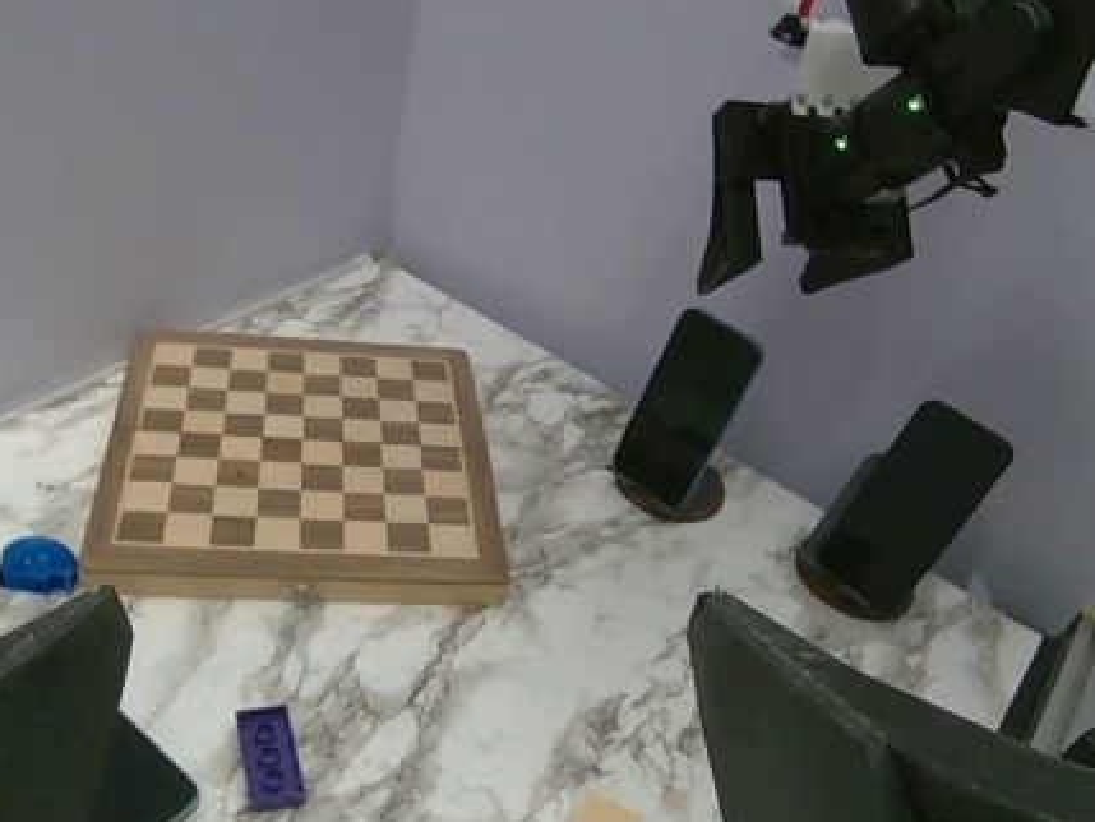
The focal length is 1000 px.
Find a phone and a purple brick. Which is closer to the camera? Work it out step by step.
Phone: pixel (705, 368), depth ≈ 74.2 cm
Purple brick: pixel (274, 774), depth ≈ 57.4 cm
Compare the depths: 57.4 < 74.2
Answer: purple brick
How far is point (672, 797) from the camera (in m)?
0.614
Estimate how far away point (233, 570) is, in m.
0.670
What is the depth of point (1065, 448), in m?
0.754
